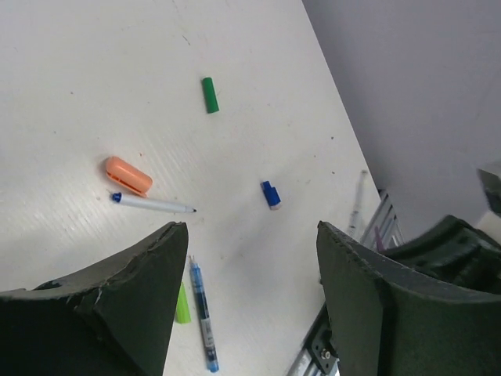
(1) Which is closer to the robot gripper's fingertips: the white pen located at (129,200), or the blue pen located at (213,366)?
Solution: white pen
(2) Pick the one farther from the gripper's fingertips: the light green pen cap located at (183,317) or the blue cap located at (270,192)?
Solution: blue cap
